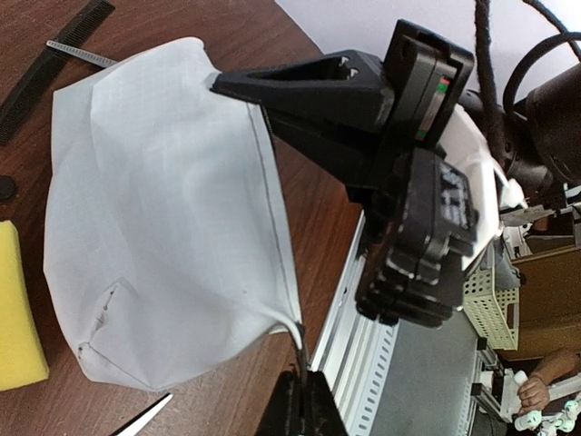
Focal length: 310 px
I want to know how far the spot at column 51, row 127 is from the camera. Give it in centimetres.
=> approx. 15.6 centimetres
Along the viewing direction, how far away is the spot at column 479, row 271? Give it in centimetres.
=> approx. 53.8 centimetres
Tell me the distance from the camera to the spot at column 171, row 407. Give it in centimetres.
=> approx. 17.4 centimetres
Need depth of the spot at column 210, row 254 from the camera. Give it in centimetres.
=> approx. 10.8 centimetres
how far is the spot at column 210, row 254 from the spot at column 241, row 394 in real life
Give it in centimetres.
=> approx. 16.0 centimetres
